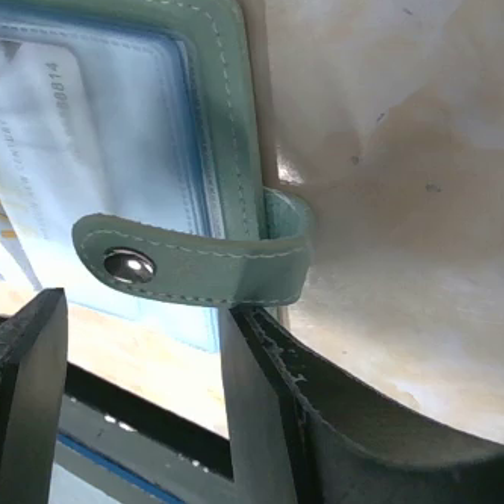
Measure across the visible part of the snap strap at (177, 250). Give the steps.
Physical size ≈ 4.2 cm
Edge pixels: (78, 253), (311, 246)
Size in pixels = √((311 - 78)² + (253 - 246)²) = 233 px
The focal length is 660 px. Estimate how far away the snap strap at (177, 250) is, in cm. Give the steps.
Distance = focal length × physical size / size in pixels = 660 × 4.2 / 233 = 11.9 cm
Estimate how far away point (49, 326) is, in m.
0.121
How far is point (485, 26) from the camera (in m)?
0.080
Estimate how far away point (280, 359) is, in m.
0.101
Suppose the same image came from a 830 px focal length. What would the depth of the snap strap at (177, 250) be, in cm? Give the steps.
Distance = focal length × physical size / size in pixels = 830 × 4.2 / 233 = 15.0 cm
